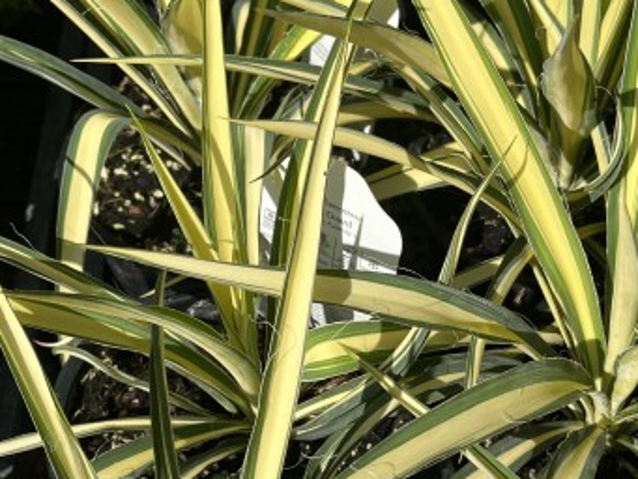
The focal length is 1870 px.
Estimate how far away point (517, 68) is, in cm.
96.2
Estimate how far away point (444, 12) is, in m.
0.857
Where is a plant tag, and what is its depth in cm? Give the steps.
Pixel: (341, 231)
Opposite edges: (283, 171), (380, 272)
Size in the image = √((380 - 283)² + (272 - 171)²) = 140 px
Physical size ≈ 7.0 cm
Distance from the camera = focal length × physical size / size in the image = 1870 × 7.0 / 140 = 93.5 cm
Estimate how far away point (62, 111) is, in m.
1.148
